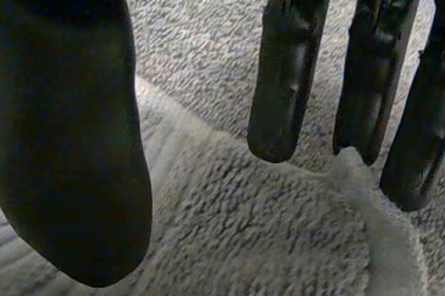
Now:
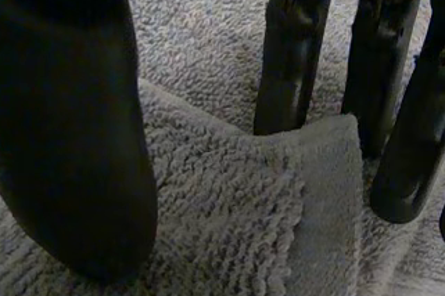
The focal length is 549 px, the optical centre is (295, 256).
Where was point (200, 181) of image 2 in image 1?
[278, 223]
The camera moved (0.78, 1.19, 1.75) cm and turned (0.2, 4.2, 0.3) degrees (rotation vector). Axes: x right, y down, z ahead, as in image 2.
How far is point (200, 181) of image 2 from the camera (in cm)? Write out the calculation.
Match in image 1: (278, 223)
Lens distortion: small
Corrected for the turn = (278, 223) rotated by (-0.2, -4.2, -0.3) degrees = (237, 225)
Parallax in y = 225 − 181 = 44 px
Pixels from centre = 225 − 256 = -31 px
Depth = (focal length × move down − pixels from centre × move ahead) / parallax = (549 × 1.19 − (-31) × 1.75) / 44 = (653.31 − (-54.25)) / 44 = 707.56 / 44 = 16.1 cm
